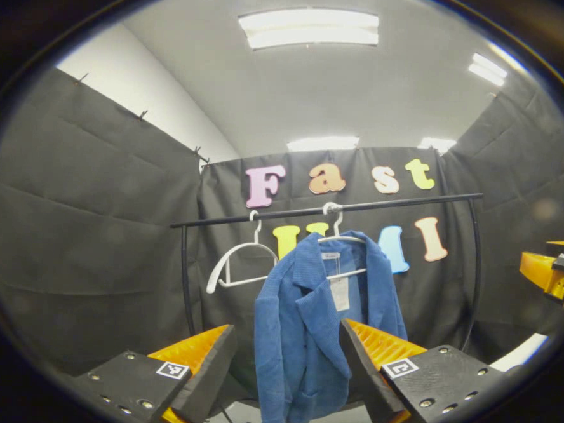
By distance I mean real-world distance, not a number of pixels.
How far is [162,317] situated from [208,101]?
2540mm

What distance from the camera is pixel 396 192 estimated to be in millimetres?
1108

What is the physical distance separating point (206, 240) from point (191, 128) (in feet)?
4.584

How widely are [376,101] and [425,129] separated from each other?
0.927 metres

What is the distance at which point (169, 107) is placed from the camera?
145.8 cm

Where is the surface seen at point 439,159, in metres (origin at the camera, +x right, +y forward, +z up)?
(1.091, 1.051, 0.433)

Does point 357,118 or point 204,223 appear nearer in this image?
point 204,223

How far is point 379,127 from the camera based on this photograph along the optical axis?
92.18 inches

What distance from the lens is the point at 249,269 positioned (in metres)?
1.177

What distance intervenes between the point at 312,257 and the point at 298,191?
97.8cm

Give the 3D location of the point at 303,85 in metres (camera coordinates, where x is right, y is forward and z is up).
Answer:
(0.228, 1.854, 1.611)

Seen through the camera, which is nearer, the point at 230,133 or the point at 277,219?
the point at 277,219

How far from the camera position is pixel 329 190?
4.279ft

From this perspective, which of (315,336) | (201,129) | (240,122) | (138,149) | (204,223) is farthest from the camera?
(240,122)

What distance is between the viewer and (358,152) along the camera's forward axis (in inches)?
51.47

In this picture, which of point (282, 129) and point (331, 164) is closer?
point (331, 164)

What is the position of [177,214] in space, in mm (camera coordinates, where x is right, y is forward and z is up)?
(-673, 1183, -19)

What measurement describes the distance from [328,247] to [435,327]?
98.8cm

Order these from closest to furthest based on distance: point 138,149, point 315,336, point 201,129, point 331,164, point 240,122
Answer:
1. point 315,336
2. point 138,149
3. point 331,164
4. point 201,129
5. point 240,122

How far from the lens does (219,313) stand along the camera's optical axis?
3.527 ft

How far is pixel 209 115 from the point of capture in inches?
91.28

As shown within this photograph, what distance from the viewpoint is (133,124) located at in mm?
898

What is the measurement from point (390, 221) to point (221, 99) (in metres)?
2.335
